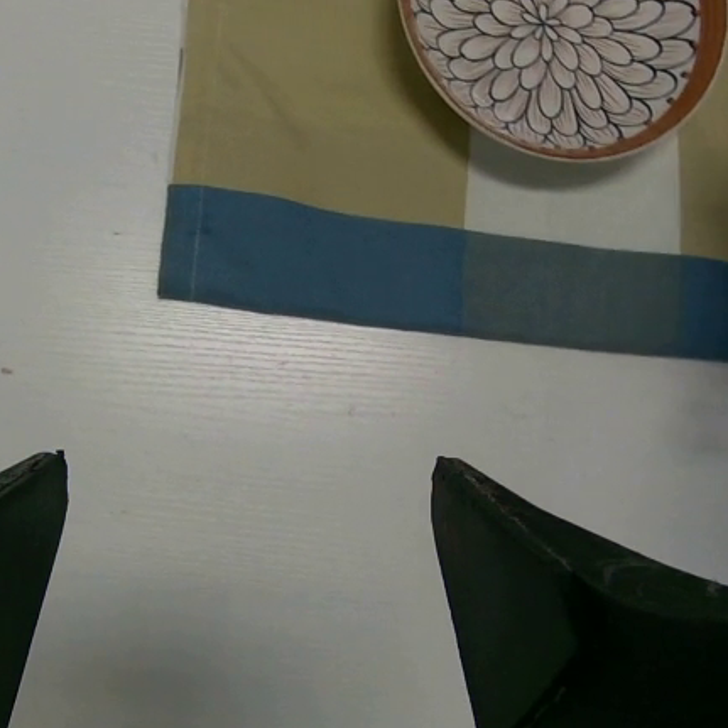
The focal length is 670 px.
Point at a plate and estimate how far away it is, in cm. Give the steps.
Position in the image: (580, 73)
Endpoints: (424, 72), (715, 72)
Size in pixels = 715 − 424 = 291 px
True size ≈ 18.0 cm
Distance = focal length × true size ÷ size in pixels = 670 × 18.0 ÷ 291 = 41.4 cm
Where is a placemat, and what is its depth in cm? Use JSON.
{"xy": [318, 205], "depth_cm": 39.7}
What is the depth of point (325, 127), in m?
0.402
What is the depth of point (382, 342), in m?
0.398
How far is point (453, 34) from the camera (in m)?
0.409
